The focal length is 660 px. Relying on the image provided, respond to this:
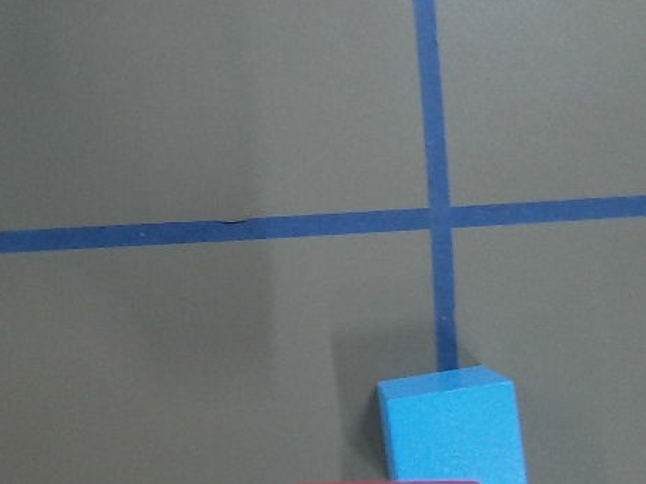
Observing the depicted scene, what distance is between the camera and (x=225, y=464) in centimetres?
29.8

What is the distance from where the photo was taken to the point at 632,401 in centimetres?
30.0

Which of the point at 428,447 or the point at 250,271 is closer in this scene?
the point at 428,447

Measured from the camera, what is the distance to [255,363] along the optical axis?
0.300 metres

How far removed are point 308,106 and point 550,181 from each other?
118 millimetres

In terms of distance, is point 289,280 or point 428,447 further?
point 289,280

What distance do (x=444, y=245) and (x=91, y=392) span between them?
174mm

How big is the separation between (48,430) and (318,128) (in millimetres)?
184

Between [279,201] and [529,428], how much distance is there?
0.156 meters

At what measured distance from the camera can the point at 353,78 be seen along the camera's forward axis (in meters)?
0.308

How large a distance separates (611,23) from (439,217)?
0.123 m

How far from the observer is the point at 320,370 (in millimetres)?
300

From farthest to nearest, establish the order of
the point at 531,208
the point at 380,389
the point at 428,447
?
the point at 531,208 → the point at 380,389 → the point at 428,447

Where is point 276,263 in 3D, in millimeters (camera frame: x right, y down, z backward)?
(-21, 10, -303)

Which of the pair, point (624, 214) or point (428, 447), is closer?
point (428, 447)

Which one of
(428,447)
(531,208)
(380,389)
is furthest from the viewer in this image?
(531,208)

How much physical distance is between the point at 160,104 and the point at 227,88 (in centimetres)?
3.1

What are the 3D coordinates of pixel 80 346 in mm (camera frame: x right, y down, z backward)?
(-110, 47, -300)

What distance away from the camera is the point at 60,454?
0.298 meters

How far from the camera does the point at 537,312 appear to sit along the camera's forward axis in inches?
11.90

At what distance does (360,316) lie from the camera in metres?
0.302

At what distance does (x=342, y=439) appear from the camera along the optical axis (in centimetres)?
29.8

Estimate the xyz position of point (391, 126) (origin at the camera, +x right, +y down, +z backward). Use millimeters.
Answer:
(32, -54, -307)
